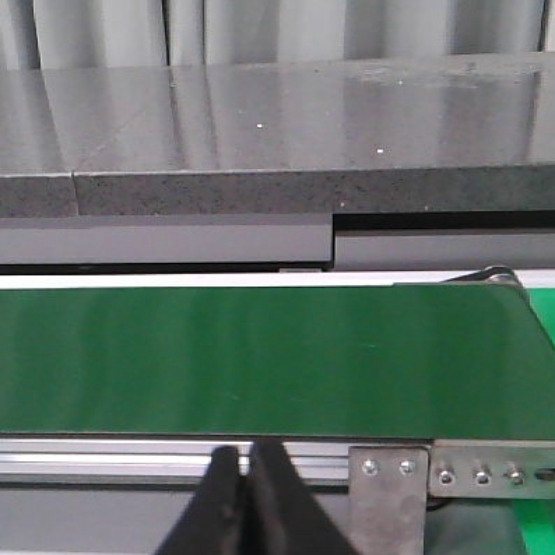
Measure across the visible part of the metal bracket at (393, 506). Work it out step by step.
Physical span: about 3.4 cm
Endpoints: (350, 506), (425, 506)
Span in the image = 425 - 350 = 75 px
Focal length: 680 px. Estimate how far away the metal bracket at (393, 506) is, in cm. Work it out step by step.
Depth = focal length * physical span / span in the image = 680 * 3.4 / 75 = 30.8 cm
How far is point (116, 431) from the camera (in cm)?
31.9
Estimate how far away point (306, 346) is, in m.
0.373
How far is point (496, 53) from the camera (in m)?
1.035
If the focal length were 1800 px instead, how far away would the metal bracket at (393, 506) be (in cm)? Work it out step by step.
Depth = focal length * physical span / span in the image = 1800 * 3.4 / 75 = 81.6 cm
